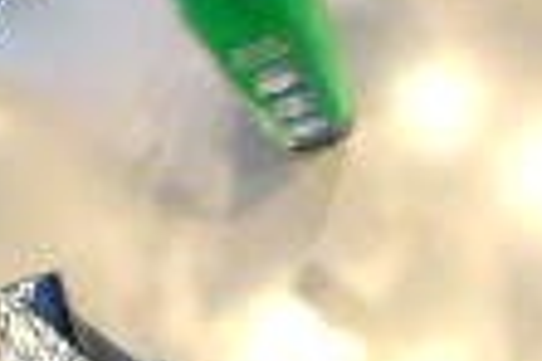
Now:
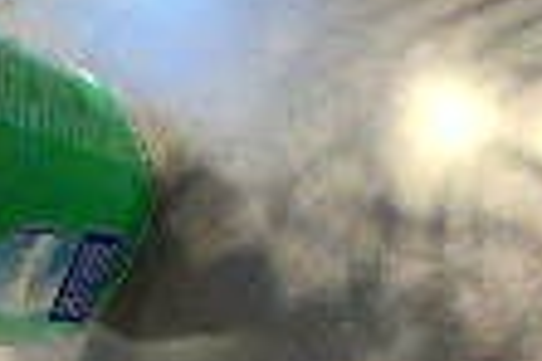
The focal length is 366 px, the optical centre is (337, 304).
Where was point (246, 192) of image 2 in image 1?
[337, 6]
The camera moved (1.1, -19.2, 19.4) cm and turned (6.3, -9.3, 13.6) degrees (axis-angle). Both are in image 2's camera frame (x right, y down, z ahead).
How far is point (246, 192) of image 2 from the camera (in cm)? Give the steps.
In image 1: (337, 6)
Lens distortion: too large to triangulate
Depth by eye ≈ 8.9 cm
